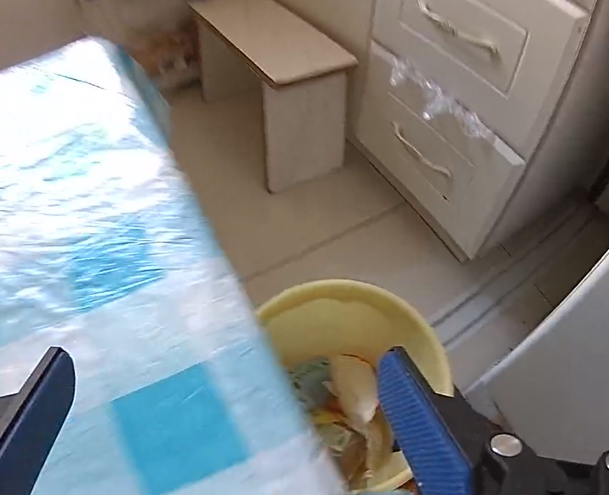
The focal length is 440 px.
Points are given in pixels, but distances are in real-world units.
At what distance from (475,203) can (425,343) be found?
30.4 cm

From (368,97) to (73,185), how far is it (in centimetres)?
59.5

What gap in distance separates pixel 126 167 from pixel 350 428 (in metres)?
0.38

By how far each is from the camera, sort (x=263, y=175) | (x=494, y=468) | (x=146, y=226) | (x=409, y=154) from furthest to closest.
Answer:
(x=263, y=175), (x=409, y=154), (x=146, y=226), (x=494, y=468)

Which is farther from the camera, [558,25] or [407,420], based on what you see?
[558,25]

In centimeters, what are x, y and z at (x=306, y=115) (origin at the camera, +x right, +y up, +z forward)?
(0.8, 23.2, 76.1)

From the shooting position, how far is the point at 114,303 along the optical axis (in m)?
0.23

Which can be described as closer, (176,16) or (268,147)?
(268,147)

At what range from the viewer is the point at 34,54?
0.93 m

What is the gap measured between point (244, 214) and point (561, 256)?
0.67 metres

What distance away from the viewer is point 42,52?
941mm

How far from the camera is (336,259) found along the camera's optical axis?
0.78 meters

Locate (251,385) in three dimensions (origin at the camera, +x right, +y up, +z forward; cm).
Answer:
(-2.4, -6.7, 20.7)

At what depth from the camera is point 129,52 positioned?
2.892ft

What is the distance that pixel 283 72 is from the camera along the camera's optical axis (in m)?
0.68

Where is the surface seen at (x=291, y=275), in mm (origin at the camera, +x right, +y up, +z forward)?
(-21, -48, 756)

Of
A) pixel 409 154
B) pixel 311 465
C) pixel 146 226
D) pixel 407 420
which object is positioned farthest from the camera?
pixel 409 154

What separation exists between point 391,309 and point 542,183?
0.37 m

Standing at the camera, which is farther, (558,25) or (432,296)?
(432,296)

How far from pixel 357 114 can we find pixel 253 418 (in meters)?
0.70

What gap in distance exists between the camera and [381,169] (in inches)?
34.87

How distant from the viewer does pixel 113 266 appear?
0.24m

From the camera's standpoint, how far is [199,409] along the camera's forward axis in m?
0.20
